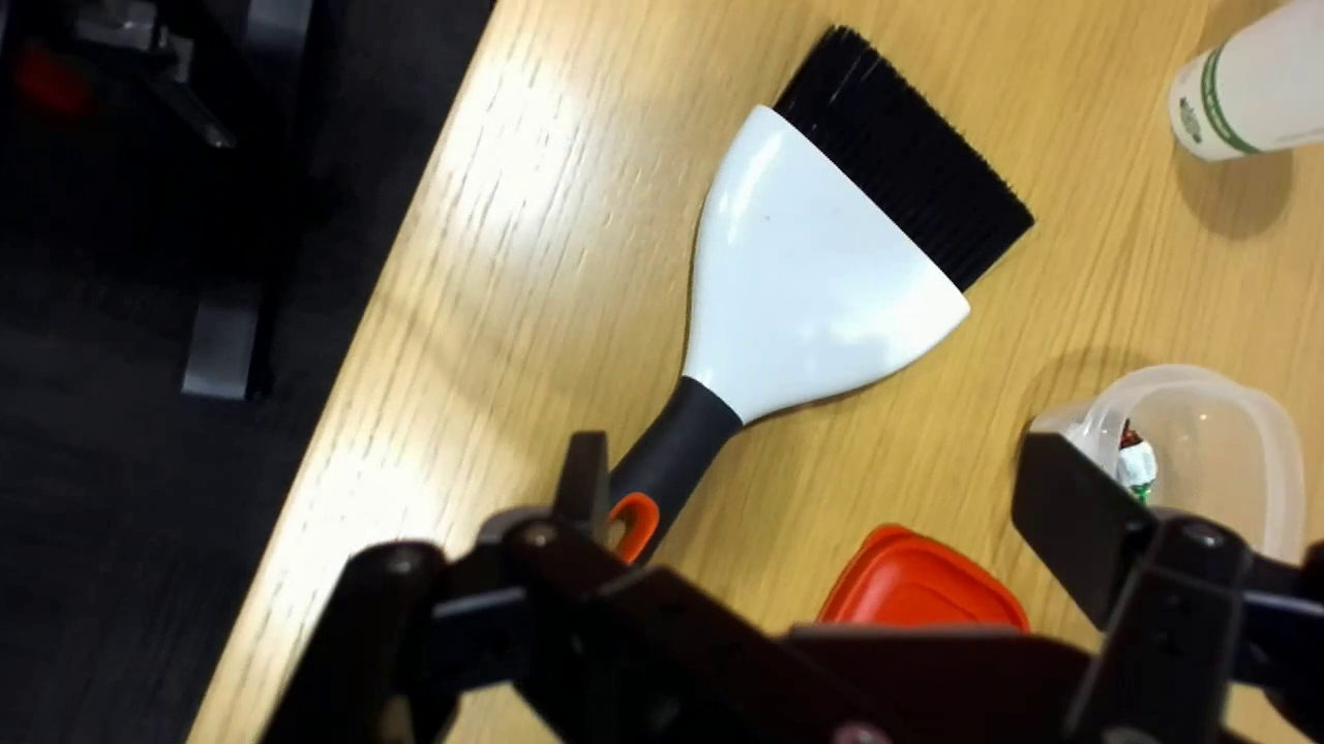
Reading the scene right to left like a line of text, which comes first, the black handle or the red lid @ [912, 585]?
the red lid

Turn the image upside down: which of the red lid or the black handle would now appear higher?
the red lid

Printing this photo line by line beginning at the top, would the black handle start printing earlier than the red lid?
yes

